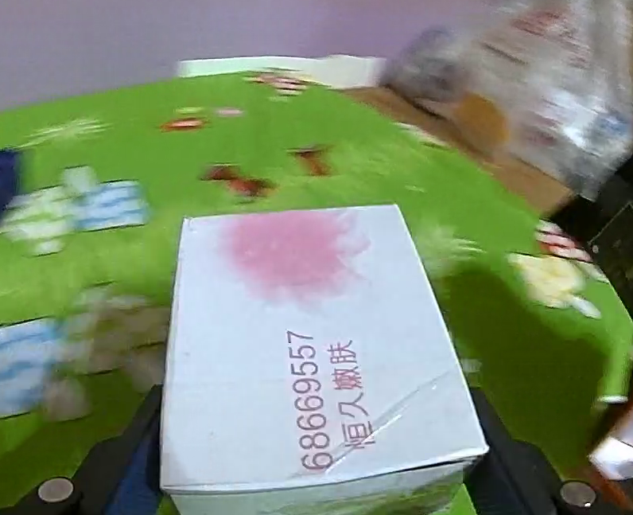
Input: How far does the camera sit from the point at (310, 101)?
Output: 0.464 metres.
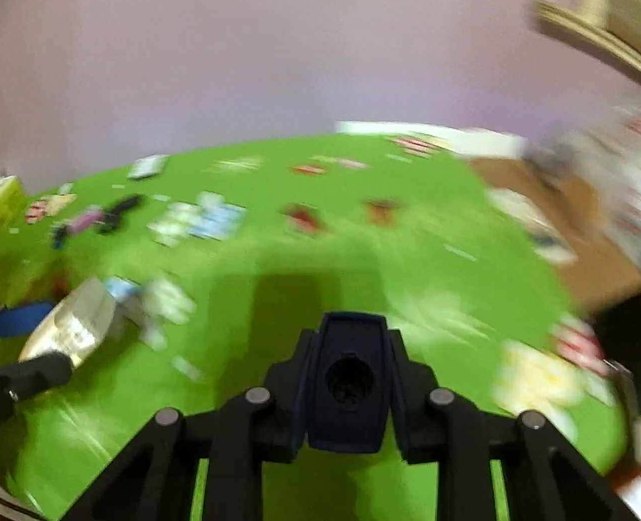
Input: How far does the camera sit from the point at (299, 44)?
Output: 0.312 metres.
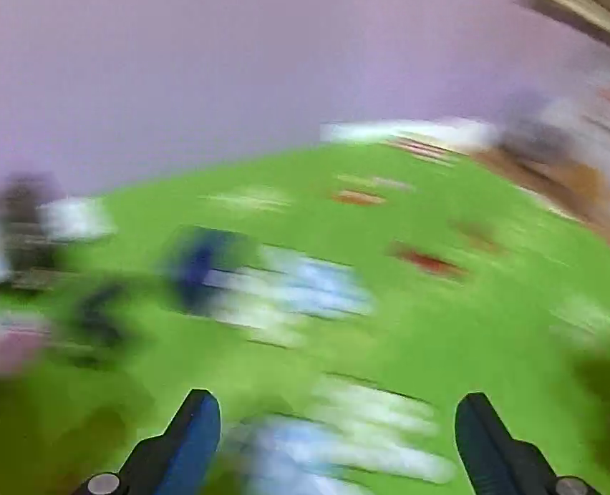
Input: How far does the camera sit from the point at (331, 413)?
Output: 0.207 metres.
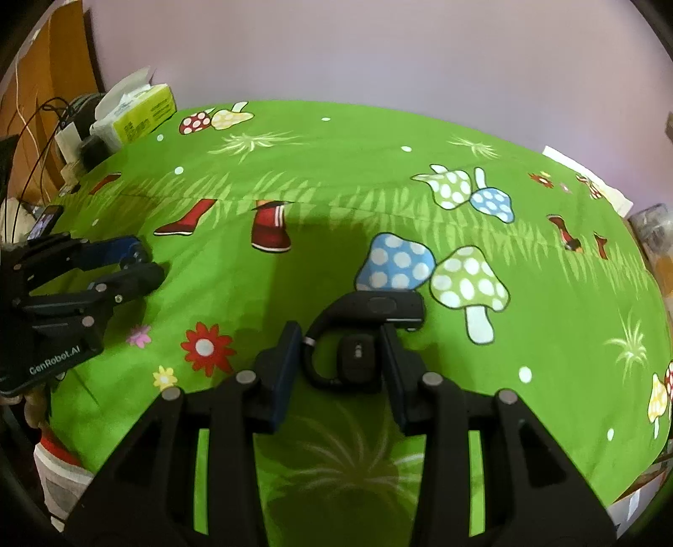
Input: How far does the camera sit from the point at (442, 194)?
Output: 0.198 metres.
